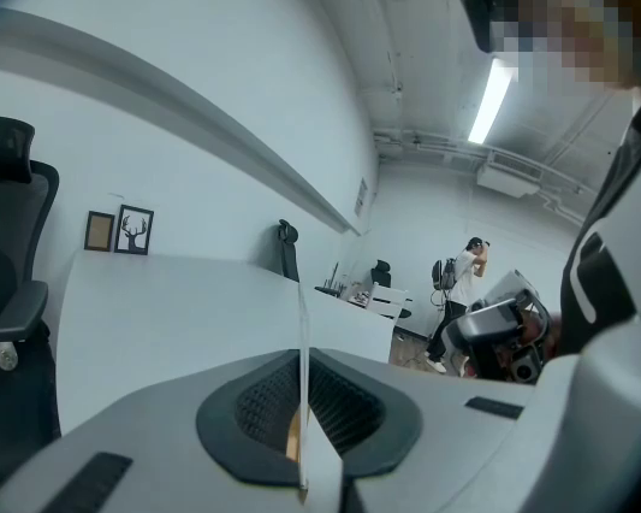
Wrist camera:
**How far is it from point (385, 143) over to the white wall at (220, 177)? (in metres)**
2.81

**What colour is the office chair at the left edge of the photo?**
The office chair at the left edge is black.

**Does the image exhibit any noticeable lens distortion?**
Yes, the image shows pronounced wide-angle distortion, with straight edges appearing curved.

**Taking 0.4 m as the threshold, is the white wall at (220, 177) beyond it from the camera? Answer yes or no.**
yes

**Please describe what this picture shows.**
The picture shows a wide-angle view of a room with pale walls, in which a gripper is in the foreground, two framed items and office chairs stand to the left and centre, and a person wearing a backpack stands in the background near a handheld device on the right.

